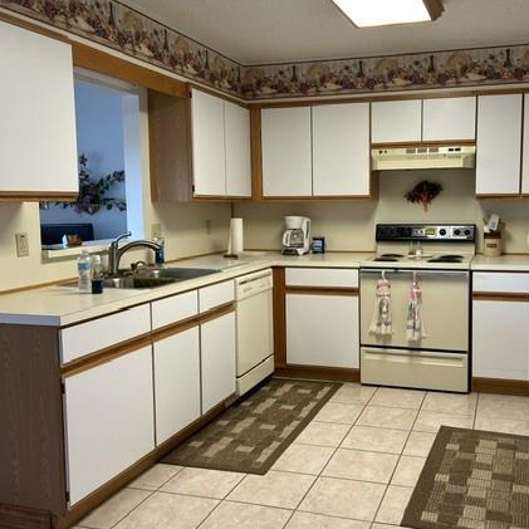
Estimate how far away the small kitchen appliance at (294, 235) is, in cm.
466.0
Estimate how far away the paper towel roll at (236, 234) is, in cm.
434.4
